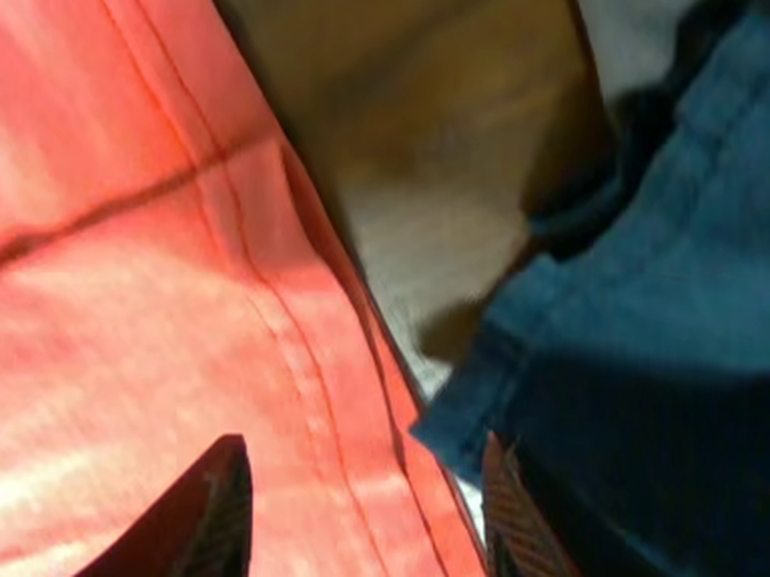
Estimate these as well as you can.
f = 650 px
How far left/right must the TCP travel to sit in line with the navy garment near (736,365)?
Options: left 0.078m | right 0.078m

right 0.078m

Say whether the red garment near (45,289) is less than 0.05m from the pincer tips.
Options: Yes | No

No

After a 0.02m push forward along its pointing axis, is the end effector still shy of the navy garment near (736,365)?
Options: No | Yes

Yes

